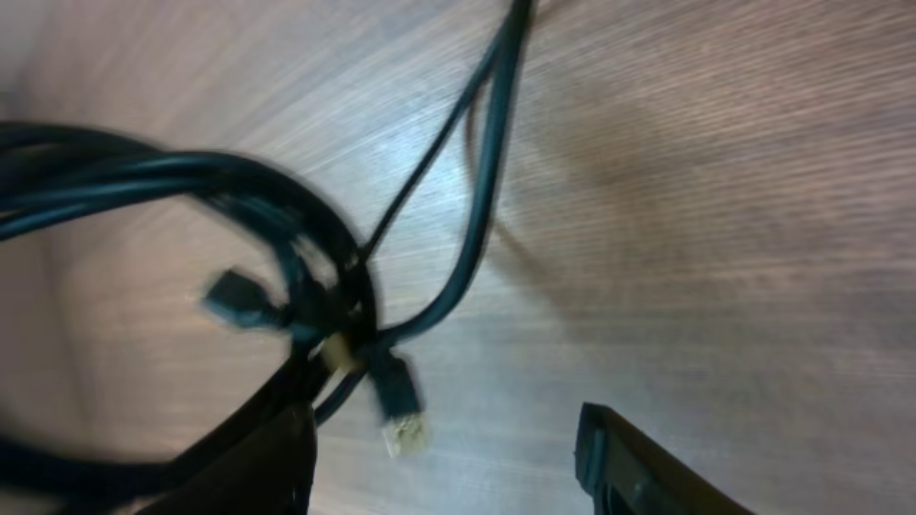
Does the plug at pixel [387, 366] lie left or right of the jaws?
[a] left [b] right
[a] left
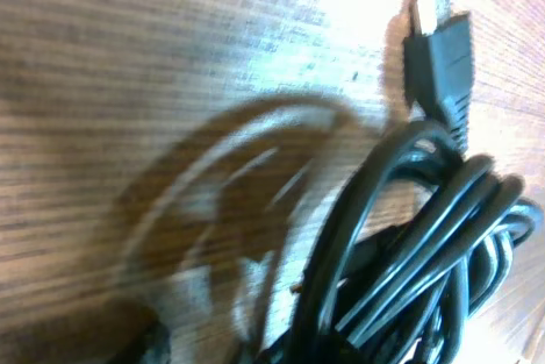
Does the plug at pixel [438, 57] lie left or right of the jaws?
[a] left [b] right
[b] right
